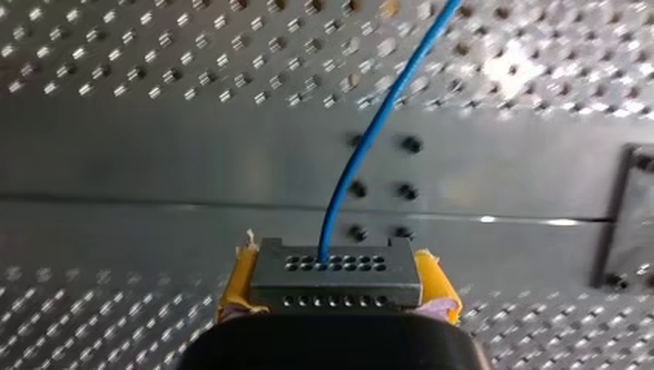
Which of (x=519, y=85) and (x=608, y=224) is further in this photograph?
(x=608, y=224)

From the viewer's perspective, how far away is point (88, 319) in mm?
322

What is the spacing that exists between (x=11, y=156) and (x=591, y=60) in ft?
1.122

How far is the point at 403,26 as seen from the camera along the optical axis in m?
0.254

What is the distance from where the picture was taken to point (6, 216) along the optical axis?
0.295m

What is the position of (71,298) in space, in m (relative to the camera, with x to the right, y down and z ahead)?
(-0.174, 0.068, 0.316)

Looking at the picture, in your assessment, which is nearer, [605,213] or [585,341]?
[605,213]

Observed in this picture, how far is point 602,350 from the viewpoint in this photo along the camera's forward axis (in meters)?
0.327

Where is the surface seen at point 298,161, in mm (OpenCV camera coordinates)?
(-18, -22, 280)

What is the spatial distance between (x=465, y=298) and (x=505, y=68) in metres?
0.149

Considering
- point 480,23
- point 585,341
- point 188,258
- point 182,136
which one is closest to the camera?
point 480,23

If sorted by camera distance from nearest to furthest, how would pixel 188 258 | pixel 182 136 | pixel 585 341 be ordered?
1. pixel 182 136
2. pixel 188 258
3. pixel 585 341

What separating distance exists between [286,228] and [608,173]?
0.200 metres

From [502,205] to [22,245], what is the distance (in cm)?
30.8

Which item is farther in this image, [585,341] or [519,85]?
[585,341]

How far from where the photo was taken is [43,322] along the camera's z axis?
0.323m

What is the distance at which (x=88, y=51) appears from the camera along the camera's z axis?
25.9cm

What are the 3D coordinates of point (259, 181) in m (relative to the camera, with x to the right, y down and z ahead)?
(-0.042, -0.010, 0.285)

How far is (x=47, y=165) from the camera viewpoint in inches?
11.14

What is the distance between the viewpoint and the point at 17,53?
26.0 cm

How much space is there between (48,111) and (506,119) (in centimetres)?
26.6

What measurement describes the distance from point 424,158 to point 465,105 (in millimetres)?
37

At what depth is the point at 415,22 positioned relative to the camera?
25.3cm
